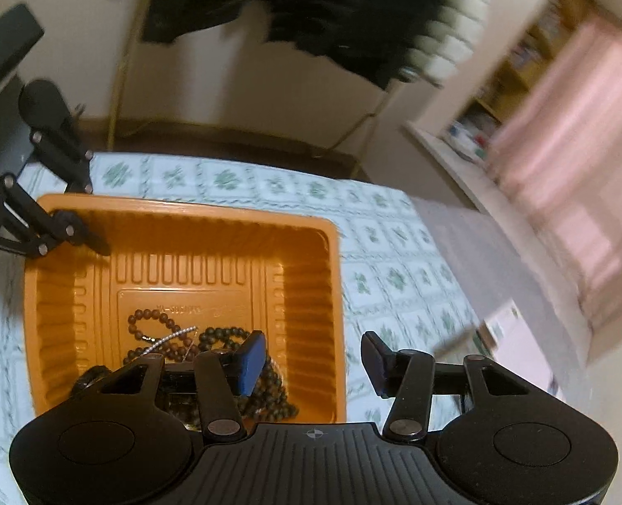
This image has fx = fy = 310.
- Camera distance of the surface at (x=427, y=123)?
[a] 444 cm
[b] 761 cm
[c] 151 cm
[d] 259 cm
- c
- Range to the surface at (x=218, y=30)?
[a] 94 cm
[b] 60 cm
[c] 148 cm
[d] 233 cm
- a
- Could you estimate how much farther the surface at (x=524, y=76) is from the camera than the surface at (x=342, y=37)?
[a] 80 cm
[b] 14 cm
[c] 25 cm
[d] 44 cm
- a
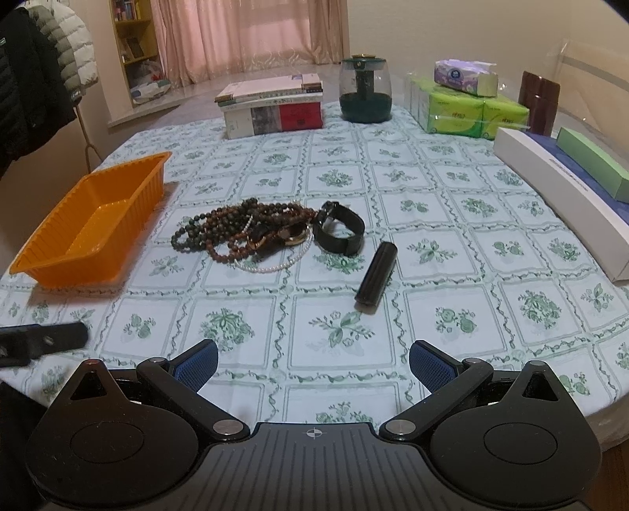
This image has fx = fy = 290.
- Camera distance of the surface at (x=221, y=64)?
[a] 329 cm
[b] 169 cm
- b
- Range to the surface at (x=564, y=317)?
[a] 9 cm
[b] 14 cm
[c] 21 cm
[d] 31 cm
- c
